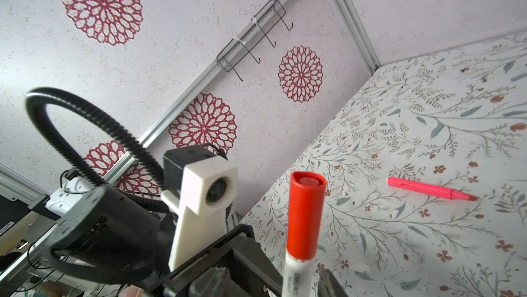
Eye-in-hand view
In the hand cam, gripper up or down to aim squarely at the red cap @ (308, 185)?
Go up.

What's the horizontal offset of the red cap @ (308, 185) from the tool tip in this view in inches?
About 0.6 inches right.

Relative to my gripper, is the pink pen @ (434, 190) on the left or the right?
Hmm, right.

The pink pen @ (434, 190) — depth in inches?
Its depth is about 11.5 inches.

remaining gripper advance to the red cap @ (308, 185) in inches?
Approx. 0.4 inches.

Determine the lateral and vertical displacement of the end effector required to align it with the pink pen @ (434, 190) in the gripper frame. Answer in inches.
The gripper should go 9.4 inches right and 2.9 inches down.

